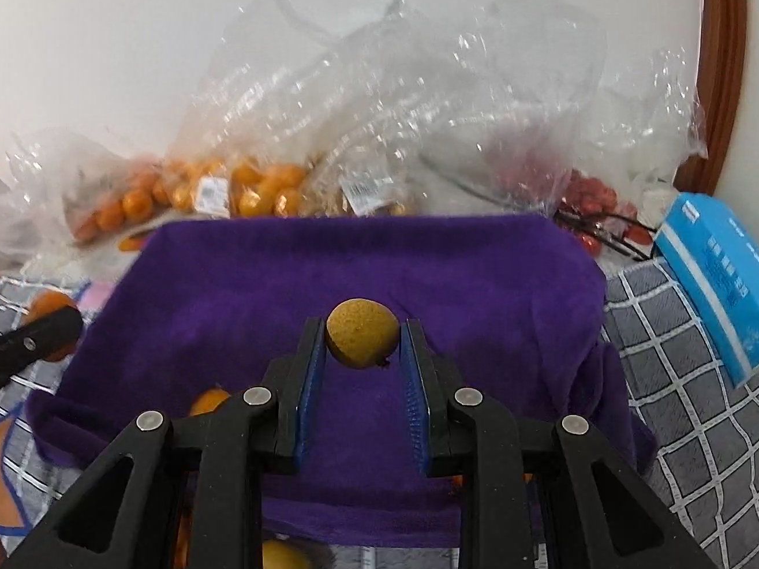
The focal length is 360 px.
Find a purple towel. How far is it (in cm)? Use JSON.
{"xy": [356, 261], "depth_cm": 27.2}
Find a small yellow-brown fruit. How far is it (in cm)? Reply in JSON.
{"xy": [360, 332], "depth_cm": 11.1}
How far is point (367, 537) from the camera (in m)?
0.108
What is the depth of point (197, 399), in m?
0.187
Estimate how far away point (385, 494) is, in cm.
14.1
